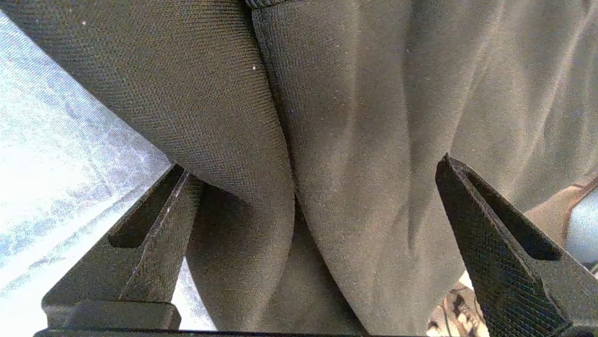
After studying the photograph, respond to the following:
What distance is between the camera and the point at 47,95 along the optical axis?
0.098 metres

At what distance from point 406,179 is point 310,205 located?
0.212 ft

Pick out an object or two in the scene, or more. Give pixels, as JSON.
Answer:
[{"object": "garment", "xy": [364, 117]}]

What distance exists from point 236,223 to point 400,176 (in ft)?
0.299

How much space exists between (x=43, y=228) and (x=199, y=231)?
5.5 centimetres

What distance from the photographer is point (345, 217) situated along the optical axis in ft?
0.478

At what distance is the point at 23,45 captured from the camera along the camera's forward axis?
3.62 inches

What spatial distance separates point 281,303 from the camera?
0.159 m

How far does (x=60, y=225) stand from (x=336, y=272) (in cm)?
11.9

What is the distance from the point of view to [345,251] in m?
0.151

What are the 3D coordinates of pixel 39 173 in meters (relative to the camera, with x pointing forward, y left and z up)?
(0.105, 0.090, 0.000)

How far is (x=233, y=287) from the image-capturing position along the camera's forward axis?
13.4cm

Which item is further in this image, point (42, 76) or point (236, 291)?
point (236, 291)

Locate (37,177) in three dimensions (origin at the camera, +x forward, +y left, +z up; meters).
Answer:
(0.105, 0.091, -0.002)

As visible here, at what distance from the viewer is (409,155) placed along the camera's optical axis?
163mm

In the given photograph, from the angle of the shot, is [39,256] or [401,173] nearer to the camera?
[39,256]

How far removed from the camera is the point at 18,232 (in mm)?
108
